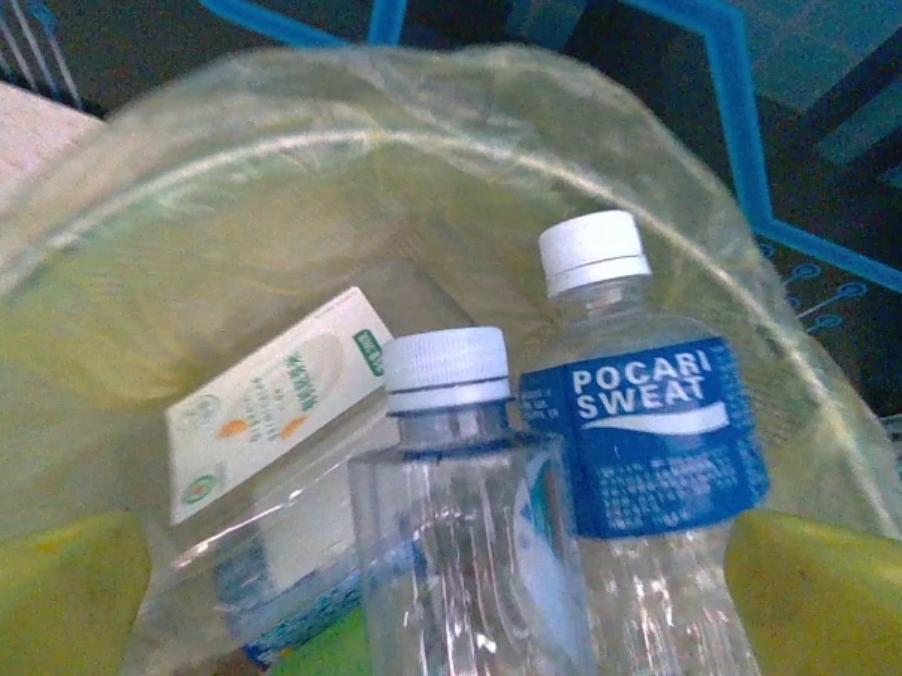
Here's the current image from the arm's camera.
Which appears later when sweeping across the photo from right to left, the white cap at column 449, row 370 or the cream label at column 267, row 407? Answer: the cream label
If the wrist turned the camera away from the cream label at column 267, row 407, would it be turning right or left? Answer: right
